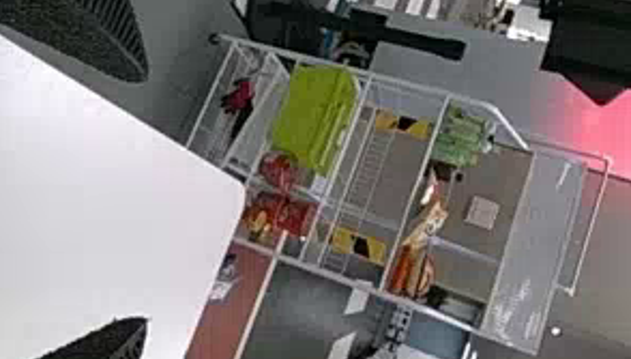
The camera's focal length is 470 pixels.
how far past the surface at [31, 130] is the surface at [552, 216], depth-wise
[A] 0.19 meters
[B] 1.34 meters
[C] 0.70 meters
[D] 0.37 meters
=> B
Tell me the distance from the viewpoint to the surface at [185, 72].
[A] 1.11 meters
[B] 1.69 meters
=> B
quick q: the surface at [533, 106] farther from cam than the surface at [194, 306]?
[A] No
[B] Yes
=> B
Compute the depth of the surface at [93, 158] in camera coordinates.
[A] 0.08 meters
[B] 0.04 meters
[C] 0.36 meters
[D] 0.17 meters
=> C
I'd like the distance from the camera to the surface at [629, 106].
[A] 1.20 meters
[B] 6.16 meters
[C] 2.07 meters
[D] 3.57 meters
=> C
